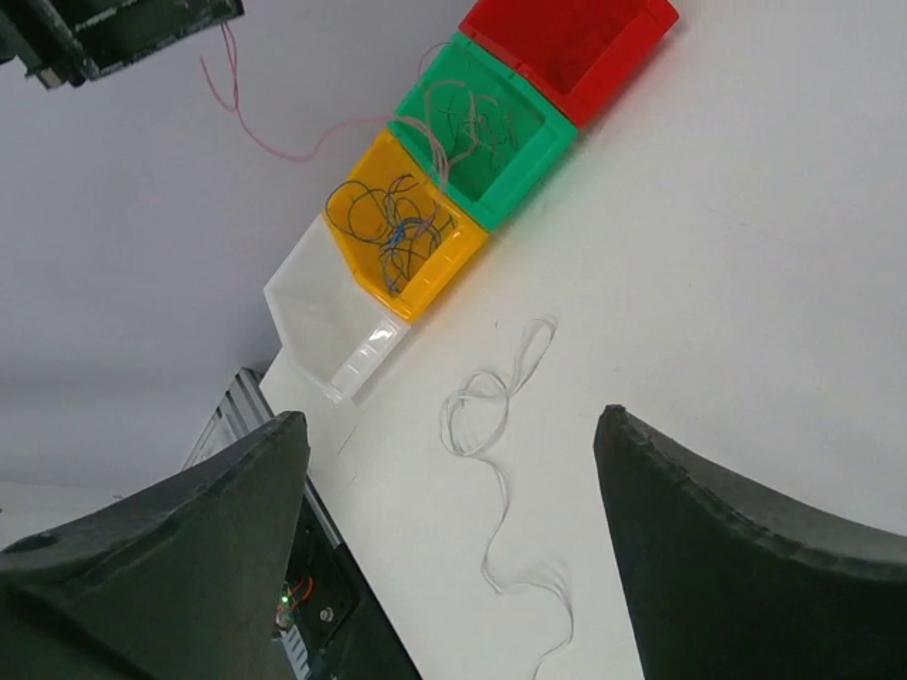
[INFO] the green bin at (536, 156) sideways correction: Right 72 mm
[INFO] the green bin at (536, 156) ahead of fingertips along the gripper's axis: 395 mm
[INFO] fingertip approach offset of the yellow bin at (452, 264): 349 mm
